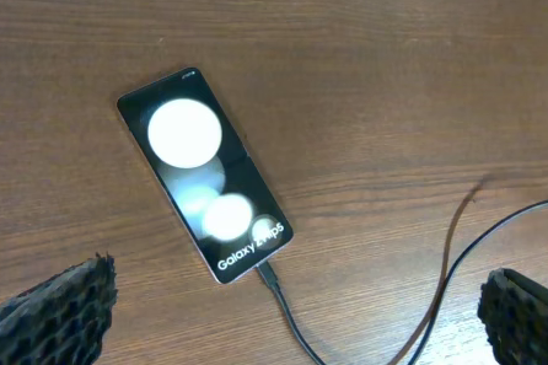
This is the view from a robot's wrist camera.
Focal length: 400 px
- Ignoring left-right and up-down, how far ahead of the fingers along the approach axis is the phone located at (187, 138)? Roughly is fine.
- 21 centimeters
- I'm aiming for the phone: left or right from here?
- left
